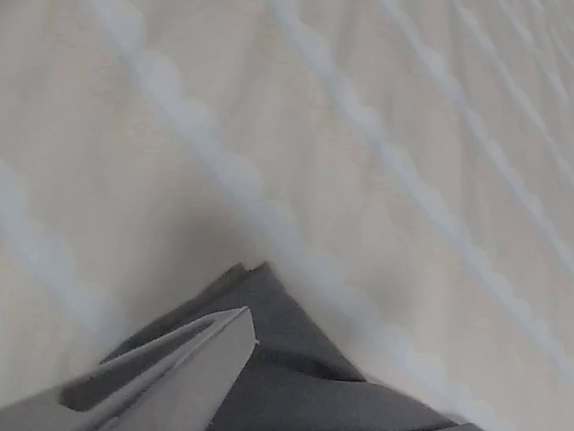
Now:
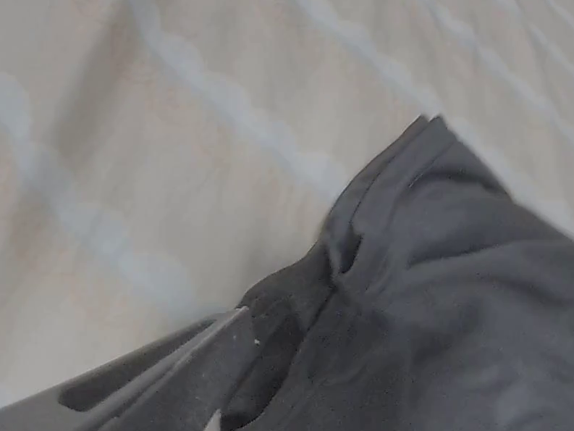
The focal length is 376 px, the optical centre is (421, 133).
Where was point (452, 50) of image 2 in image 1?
[339, 147]
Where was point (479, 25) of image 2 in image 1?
[394, 112]
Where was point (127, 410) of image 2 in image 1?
on the gripper
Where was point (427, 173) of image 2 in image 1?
hidden
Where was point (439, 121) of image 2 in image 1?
[282, 253]
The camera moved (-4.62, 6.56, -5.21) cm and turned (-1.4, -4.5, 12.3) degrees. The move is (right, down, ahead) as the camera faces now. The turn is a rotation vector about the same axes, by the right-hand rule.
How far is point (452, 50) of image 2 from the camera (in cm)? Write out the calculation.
Match in image 1: (339, 147)
Lens distortion: small
Corrected for the turn = (339, 147) rotated by (1.4, 4.5, -12.3) degrees = (373, 152)
Shift in y = 152 - 50 = 102 px
Pixels from centre = 152 - 133 = 19 px
Depth = (focal length * move down - pixels from centre * move ahead) / shift = (376 * 6.56 - 19 * (-5.21)) / 102 = (2466.56 - (-98.99)) / 102 = 2565.55 / 102 = 25.2 cm
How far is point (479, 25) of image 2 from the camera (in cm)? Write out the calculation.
Match in image 1: (394, 112)
Lens distortion: small
Corrected for the turn = (394, 112) rotated by (1.4, 4.5, -12.3) degrees = (419, 106)
Shift in y = 106 - 25 = 81 px
Pixels from centre = 106 - 133 = -27 px
Depth = (focal length * move down - pixels from centre * move ahead) / shift = (376 * 6.56 - (-27) * (-5.21)) / 81 = (2466.56 - 140.67) / 81 = 2325.89 / 81 = 28.7 cm
